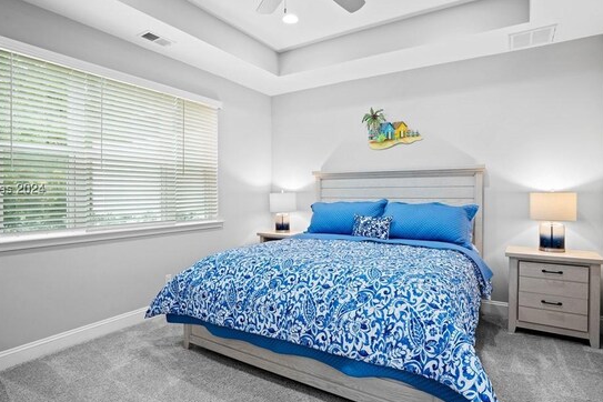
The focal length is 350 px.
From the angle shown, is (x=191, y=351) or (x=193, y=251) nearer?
(x=191, y=351)

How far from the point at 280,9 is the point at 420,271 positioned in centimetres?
255

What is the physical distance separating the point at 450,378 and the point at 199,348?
1.84m

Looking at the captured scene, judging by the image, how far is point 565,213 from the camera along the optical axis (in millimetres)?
2782

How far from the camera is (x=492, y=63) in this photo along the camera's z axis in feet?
11.1

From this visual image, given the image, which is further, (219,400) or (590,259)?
(590,259)

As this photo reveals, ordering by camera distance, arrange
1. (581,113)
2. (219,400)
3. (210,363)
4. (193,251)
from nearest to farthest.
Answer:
(219,400), (210,363), (581,113), (193,251)

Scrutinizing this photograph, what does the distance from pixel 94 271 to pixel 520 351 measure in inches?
132

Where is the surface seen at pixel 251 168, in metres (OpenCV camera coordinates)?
(-0.65, -0.43, 4.58)

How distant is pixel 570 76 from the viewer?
303cm

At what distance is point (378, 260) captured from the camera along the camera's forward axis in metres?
2.26

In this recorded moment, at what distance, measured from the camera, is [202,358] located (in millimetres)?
2494

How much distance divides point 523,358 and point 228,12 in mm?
3670

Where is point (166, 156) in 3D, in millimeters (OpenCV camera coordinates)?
(-1356, -455, 3555)

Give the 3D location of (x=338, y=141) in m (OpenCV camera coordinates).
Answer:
(0.47, -0.75, 4.39)

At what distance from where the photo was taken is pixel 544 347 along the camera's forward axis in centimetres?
259

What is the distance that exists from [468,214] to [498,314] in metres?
1.01

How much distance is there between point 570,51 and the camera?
9.90 feet

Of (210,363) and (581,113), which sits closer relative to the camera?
(210,363)

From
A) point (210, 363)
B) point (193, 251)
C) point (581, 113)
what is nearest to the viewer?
point (210, 363)

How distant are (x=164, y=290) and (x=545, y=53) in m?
3.86

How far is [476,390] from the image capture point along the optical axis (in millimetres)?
1416

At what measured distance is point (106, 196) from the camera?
3057 mm
